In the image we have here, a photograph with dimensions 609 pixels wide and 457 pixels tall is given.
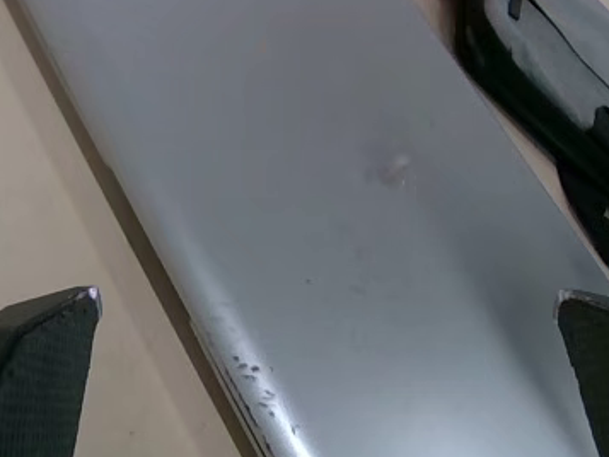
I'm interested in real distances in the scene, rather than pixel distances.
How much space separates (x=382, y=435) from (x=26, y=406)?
136mm

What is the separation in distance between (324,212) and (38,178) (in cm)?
9.8

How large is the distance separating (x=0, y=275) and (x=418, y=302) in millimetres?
140

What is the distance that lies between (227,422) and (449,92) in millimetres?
235

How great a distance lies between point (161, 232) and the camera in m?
0.187

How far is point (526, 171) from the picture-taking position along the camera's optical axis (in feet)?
1.141

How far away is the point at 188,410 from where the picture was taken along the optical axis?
6.39 inches

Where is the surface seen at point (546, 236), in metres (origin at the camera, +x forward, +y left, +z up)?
(0.321, -0.113, -0.004)

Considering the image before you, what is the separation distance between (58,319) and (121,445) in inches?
2.93

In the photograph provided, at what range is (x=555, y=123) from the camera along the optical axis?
402mm

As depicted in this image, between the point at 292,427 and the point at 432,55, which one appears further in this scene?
the point at 432,55

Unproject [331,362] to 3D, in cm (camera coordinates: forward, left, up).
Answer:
(19.6, -0.8, -3.9)

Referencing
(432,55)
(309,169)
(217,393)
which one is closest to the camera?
(217,393)

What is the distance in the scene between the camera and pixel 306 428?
0.582 ft

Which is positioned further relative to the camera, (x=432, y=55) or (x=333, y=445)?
(x=432, y=55)

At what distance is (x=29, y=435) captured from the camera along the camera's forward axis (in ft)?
0.239

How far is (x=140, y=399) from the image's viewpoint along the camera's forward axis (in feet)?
0.514

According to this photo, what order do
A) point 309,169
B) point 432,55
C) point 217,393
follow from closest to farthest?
point 217,393, point 309,169, point 432,55

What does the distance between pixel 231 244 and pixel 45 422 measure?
124 millimetres

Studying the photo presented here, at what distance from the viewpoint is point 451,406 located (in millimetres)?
216

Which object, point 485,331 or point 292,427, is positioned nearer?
point 292,427

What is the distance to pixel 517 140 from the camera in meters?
0.391

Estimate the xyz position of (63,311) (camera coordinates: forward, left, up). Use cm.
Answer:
(8.6, 3.1, -1.1)
